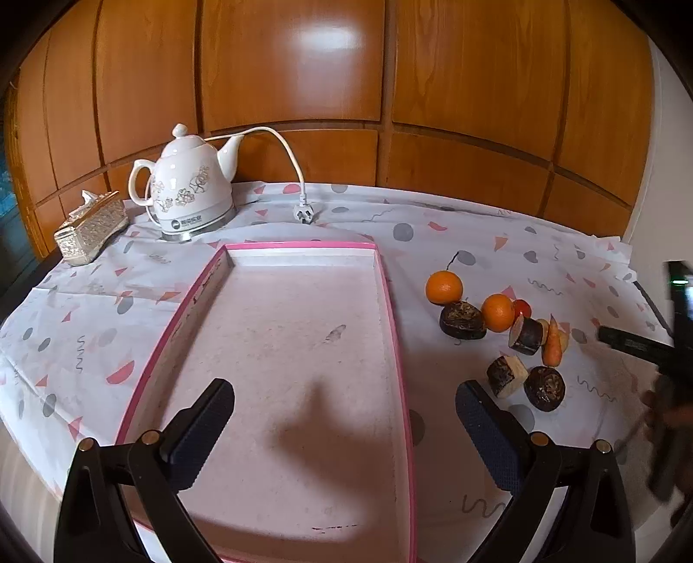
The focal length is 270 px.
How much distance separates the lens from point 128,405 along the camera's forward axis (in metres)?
0.126

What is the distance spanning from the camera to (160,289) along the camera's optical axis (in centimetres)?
27.8

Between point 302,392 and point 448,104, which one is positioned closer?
point 302,392

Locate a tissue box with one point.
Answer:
(91, 228)

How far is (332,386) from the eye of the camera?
0.191 metres

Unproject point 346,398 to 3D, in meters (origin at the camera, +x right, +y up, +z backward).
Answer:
(0.001, -0.070, -0.183)

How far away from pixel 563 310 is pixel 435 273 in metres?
0.216

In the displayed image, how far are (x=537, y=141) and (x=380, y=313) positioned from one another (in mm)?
514

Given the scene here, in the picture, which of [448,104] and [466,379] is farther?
[448,104]

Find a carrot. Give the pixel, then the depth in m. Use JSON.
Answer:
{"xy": [552, 344], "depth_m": 0.202}

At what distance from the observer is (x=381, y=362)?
20.9cm

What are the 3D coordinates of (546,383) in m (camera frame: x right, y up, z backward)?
(0.171, -0.069, -0.170)

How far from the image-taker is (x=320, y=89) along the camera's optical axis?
0.367 metres

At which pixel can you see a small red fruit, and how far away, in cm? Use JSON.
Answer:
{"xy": [523, 308], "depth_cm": 24.6}

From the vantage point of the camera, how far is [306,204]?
1.310ft

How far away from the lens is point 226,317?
0.795 feet

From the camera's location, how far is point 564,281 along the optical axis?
333 millimetres

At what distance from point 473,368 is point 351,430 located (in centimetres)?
12.0

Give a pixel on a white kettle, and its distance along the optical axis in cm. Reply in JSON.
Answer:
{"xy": [191, 191], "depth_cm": 33.9}

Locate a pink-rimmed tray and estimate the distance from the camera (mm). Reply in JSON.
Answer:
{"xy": [346, 307], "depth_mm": 258}

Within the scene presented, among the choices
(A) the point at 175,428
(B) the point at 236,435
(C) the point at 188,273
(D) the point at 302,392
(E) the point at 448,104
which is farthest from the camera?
(E) the point at 448,104

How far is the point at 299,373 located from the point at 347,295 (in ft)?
0.333
